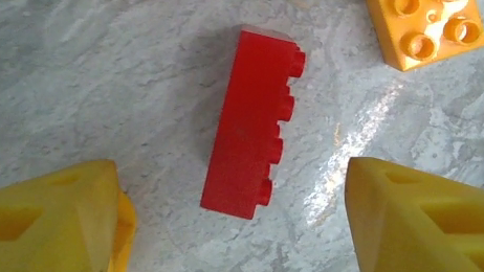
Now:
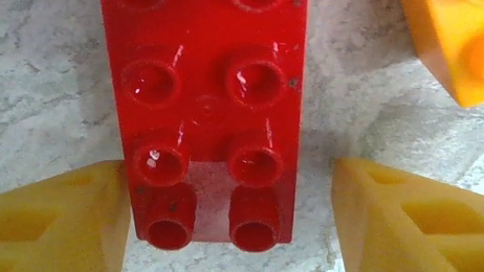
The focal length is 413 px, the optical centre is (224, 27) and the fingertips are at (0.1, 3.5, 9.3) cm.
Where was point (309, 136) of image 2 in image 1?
[326, 107]
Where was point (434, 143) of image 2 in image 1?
[396, 120]
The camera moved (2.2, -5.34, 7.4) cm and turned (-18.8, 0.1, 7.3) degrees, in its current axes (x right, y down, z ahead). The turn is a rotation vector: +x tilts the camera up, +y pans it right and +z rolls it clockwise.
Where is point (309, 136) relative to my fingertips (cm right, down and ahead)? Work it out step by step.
Match in image 1: (326, 107)
Lens distortion: small
With the camera's turn undone = (326, 107) rotated by (18.8, -0.1, -7.3) degrees = (325, -43)
Parallax in y = -43 − 136 = -179 px
Pixels from centre = -43 − 27 = -70 px
Depth = (focal length × move down − pixels from centre × move ahead) ÷ parallax = (413 × (-5.34) − (-70) × 7.4) ÷ (-179) = (-2205.42 − (-518)) ÷ (-179) = -1687.42 ÷ (-179) = 9.4 cm
Right of the camera = (x − centre x) × depth ÷ focal length = (309 − 224) × 9.4 ÷ 413 = 1.9 cm
Down from the camera = (y − centre y) × depth ÷ focal length = (136 − 27) × 9.4 ÷ 413 = 2.5 cm
Offset = (right, down, depth) − fingertips = (1.9, 2.5, 9.4) − (0.1, 3.5, 9.3) = (1.8, -1.0, 0.1) cm
Between the fingers? maybe
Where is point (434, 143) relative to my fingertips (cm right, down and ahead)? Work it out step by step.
Match in image 1: (396, 120)
Lens distortion: small
With the camera's turn undone = (396, 120) rotated by (18.8, -0.1, -7.3) degrees = (395, -39)
Parallax in y = -39 − 143 = -182 px
Pixels from centre = -39 − 27 = -66 px
Depth = (focal length × move down − pixels from centre × move ahead) ÷ parallax = (413 × (-5.34) − (-66) × 7.4) ÷ (-182) = (-2205.42 − (-488.4)) ÷ (-182) = -1717.02 ÷ (-182) = 9.4 cm
Right of the camera = (x − centre x) × depth ÷ focal length = (434 − 224) × 9.4 ÷ 413 = 4.8 cm
Down from the camera = (y − centre y) × depth ÷ focal length = (143 − 27) × 9.4 ÷ 413 = 2.6 cm
Offset = (right, down, depth) − fingertips = (4.8, 2.6, 9.4) − (0.1, 3.5, 9.3) = (4.7, -0.9, 0.1) cm
Between the fingers? maybe
